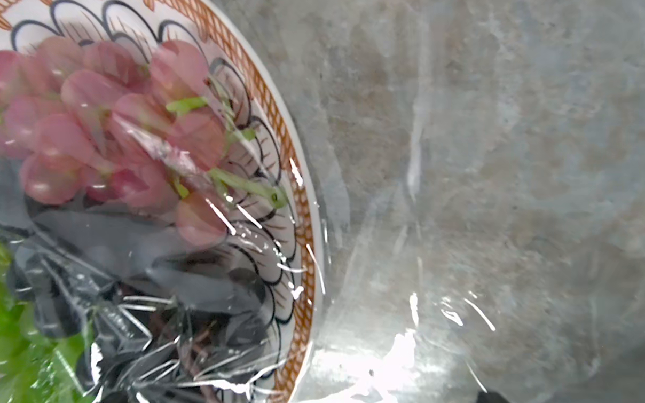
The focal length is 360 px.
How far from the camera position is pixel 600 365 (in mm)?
132

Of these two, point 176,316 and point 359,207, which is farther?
point 359,207

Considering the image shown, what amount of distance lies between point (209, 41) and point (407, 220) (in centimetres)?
9.6

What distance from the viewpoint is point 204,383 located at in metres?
0.128

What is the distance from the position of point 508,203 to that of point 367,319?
0.227ft

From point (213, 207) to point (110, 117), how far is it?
0.146 ft

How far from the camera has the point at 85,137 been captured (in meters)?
0.120

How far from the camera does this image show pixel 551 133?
0.131 meters

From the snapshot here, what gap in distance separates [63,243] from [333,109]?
0.108 metres

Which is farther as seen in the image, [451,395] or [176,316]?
[451,395]

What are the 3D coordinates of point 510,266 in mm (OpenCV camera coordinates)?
(70, 23, 136)

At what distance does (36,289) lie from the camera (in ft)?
0.402

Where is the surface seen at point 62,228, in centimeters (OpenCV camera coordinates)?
(-9.0, 0.9, 12.0)

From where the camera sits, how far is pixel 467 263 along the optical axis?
14.0 centimetres

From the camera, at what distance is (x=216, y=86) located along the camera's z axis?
0.128 metres

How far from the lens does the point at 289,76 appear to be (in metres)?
0.150

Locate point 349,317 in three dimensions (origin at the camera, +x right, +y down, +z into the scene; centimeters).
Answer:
(1.1, 4.6, 15.2)

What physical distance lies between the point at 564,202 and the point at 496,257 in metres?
0.029

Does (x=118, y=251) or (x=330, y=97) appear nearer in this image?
(x=118, y=251)

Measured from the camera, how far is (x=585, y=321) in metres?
0.132

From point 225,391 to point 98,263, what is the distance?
6.2 centimetres
